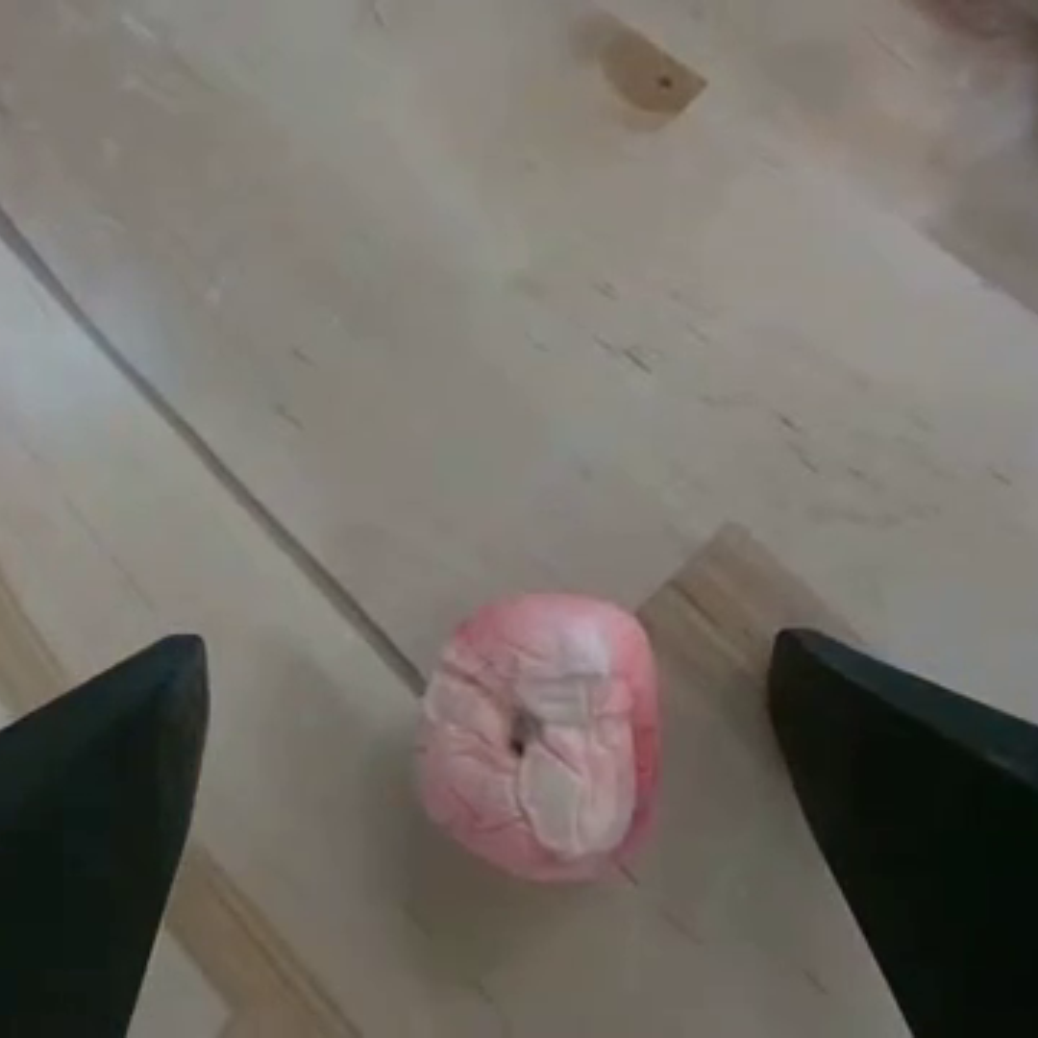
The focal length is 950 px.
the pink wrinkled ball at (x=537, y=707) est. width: 2.6 cm.
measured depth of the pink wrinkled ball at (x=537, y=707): 10.0 cm.
